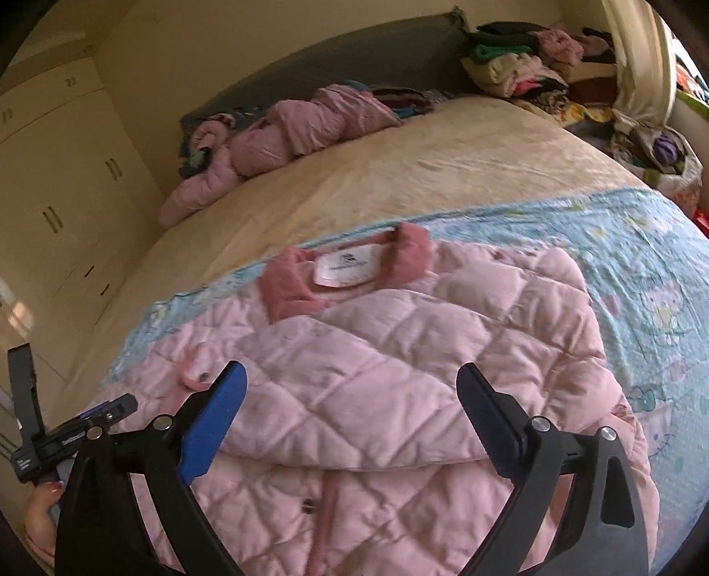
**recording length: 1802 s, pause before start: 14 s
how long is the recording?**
1802 s

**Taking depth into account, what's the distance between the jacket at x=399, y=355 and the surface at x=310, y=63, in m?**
The estimated distance from the surface at x=310, y=63 to the jacket at x=399, y=355 is 1.885 m.

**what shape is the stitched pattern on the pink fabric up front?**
the stitching makes a pattern of diamond shapes.

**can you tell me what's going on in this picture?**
a gripper is held over a folded pink quilted jacket on a bed, with piles of clothes further back and pale cabinets on the left.

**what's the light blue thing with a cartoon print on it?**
it's a printed cloth or sheet spread over the bed.

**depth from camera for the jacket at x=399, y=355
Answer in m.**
The jacket at x=399, y=355 is at a depth of 0.221 m.

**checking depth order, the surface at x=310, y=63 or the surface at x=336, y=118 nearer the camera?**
Depth-wise, of the surface at x=310, y=63 and the surface at x=336, y=118, the nearer is the surface at x=336, y=118.

